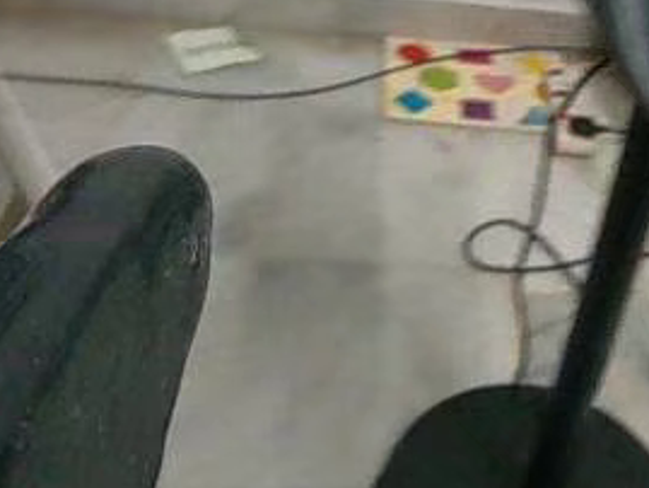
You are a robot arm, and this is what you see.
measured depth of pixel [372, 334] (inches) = 41
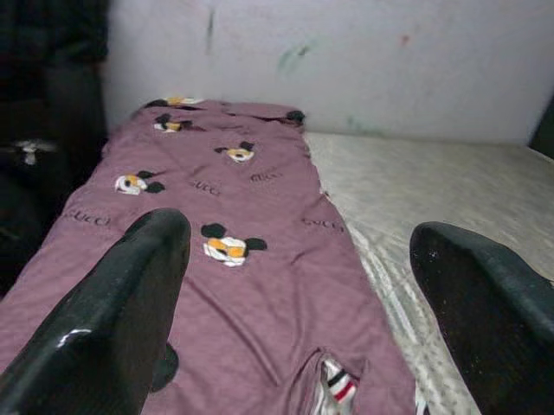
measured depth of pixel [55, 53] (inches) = 34
